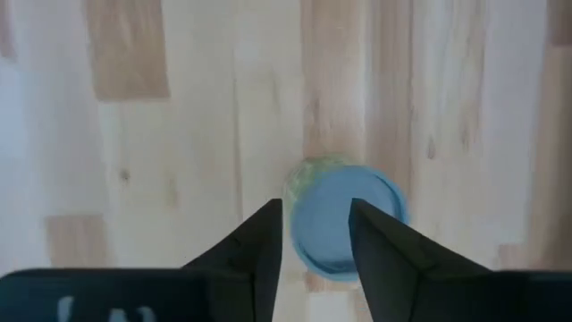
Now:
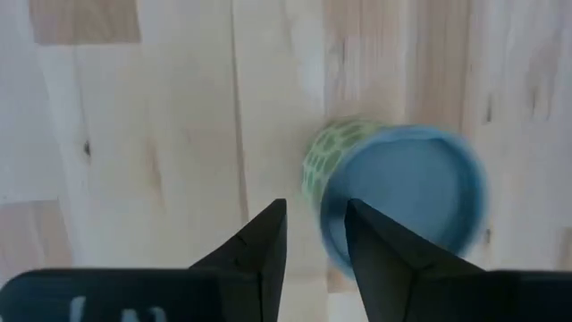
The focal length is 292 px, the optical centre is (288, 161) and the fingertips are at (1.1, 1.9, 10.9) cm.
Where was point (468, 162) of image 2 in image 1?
[397, 195]
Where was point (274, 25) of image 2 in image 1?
[266, 89]
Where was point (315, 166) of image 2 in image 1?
[292, 191]
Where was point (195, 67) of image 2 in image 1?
[208, 117]
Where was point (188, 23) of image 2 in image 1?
[204, 85]
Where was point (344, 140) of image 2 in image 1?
[314, 172]
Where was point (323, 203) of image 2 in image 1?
[296, 221]
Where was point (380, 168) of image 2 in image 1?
[334, 196]
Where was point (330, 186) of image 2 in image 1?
[302, 207]
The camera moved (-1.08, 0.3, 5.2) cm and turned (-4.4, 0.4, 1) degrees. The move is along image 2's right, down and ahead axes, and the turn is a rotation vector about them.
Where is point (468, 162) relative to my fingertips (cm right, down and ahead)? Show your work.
Match in image 1: (397, 195)
Lens distortion: small
Without the rotation = (397, 195) rotated by (4.4, -0.4, -1) degrees = (394, 171)
Parallax in x = 394 - 468 = -74 px
Pixels from centre = 394 - 288 = 106 px
Depth = (focal length * move right - pixels from centre * move ahead) / parallax = (292 * (-1.08) - 106 * 5.2) / (-74) = (-315.36 - 551.2) / (-74) = -866.56 / (-74) = 11.7 cm
Right of the camera = (x - centre x) * depth / focal length = (468 - 288) * 11.7 / 292 = 7.2 cm
Down from the camera = (y - centre y) * depth / focal length = (162 - 161) * 11.7 / 292 = 0.0 cm
From the fingertips = (right, down, depth) - fingertips = (7.2, 0.0, 11.7) - (1.1, 1.9, 10.9) = (6.1, -1.9, 0.8) cm
Between the fingers? no
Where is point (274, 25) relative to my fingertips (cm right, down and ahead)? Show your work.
Match in image 1: (266, 89)
Lens distortion: small
Without the rotation = (266, 89) rotated by (4.4, -0.4, -1) degrees = (262, 65)
Parallax in y = 65 - 25 = 40 px
Pixels from centre = 65 - 161 = -96 px
Depth = (focal length * move down - pixels from centre * move ahead) / parallax = (292 * 0.3 - (-96) * 5.2) / 40 = (87.6 - (-499.2)) / 40 = 586.8 / 40 = 14.7 cm
Right of the camera = (x - centre x) * depth / focal length = (274 - 288) * 14.7 / 292 = -0.7 cm
Down from the camera = (y - centre y) * depth / focal length = (25 - 161) * 14.7 / 292 = -6.8 cm
From the fingertips = (right, down, depth) - fingertips = (-0.7, -6.8, 14.7) - (1.1, 1.9, 10.9) = (-1.8, -8.7, 3.8) cm
Between the fingers? no
